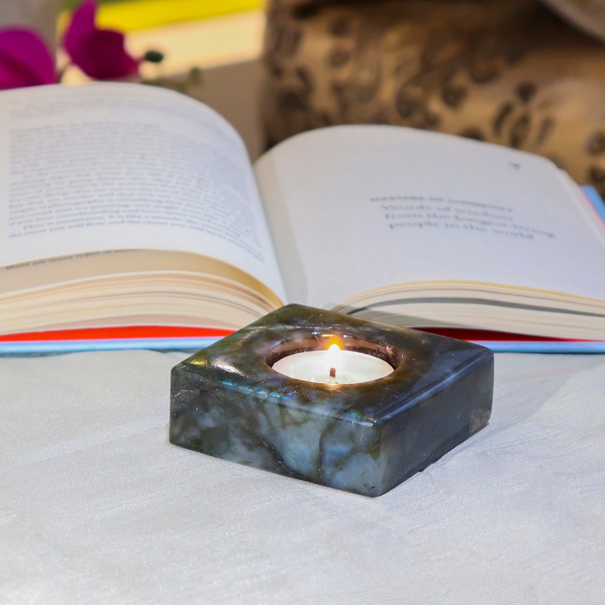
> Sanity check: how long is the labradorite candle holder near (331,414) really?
9.6 centimeters
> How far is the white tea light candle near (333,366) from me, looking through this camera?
41.7 centimeters
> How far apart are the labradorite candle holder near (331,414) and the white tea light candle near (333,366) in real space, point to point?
4.5 centimeters
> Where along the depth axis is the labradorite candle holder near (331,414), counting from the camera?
37.4 centimeters
